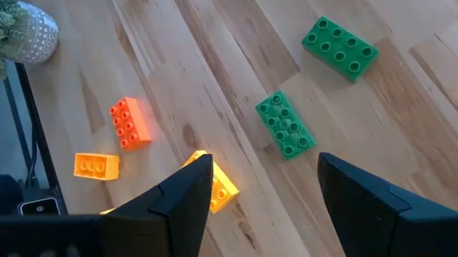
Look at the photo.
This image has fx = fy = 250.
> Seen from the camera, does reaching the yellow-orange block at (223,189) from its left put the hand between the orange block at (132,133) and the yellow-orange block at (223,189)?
yes
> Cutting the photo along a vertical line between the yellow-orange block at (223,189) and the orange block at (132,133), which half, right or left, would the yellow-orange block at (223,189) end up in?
right
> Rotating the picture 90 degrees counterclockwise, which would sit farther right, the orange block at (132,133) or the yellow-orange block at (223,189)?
the yellow-orange block
